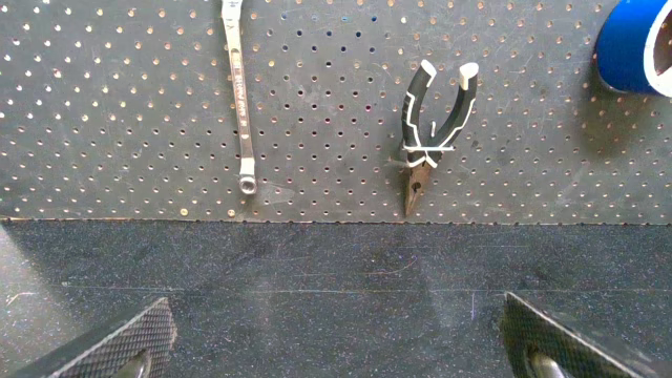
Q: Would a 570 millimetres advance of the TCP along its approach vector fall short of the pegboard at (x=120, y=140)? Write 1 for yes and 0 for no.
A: 0
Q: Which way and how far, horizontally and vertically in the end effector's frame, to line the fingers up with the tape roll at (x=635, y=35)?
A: right 234 millimetres, then up 64 millimetres
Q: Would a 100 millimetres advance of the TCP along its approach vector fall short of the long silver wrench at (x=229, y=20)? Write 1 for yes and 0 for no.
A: 1
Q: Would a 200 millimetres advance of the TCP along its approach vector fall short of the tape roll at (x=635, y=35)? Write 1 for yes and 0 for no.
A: 1
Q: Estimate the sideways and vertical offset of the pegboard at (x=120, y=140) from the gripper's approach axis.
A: left 223 millimetres, then down 32 millimetres
